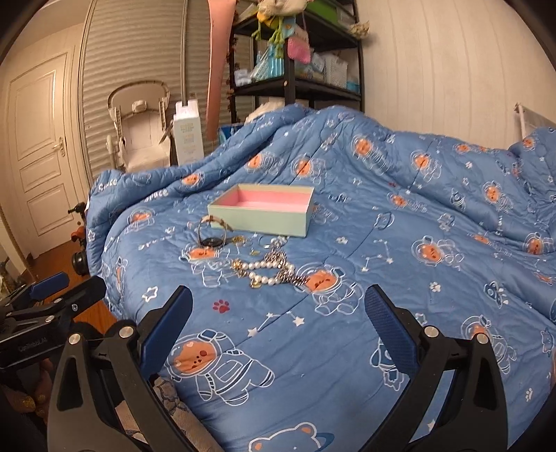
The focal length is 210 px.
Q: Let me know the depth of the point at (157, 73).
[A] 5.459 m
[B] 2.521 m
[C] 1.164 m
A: [C] 1.164 m
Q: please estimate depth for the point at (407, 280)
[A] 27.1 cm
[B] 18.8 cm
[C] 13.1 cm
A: [A] 27.1 cm
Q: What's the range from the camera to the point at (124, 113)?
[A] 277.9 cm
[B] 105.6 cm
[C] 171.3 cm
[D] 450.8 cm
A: [B] 105.6 cm
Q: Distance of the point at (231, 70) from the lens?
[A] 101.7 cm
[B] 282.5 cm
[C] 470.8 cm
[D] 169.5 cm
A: [A] 101.7 cm
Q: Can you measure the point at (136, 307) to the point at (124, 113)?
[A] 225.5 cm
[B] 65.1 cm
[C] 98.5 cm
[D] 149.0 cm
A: [D] 149.0 cm
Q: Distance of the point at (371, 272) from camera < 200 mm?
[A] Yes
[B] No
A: [B] No
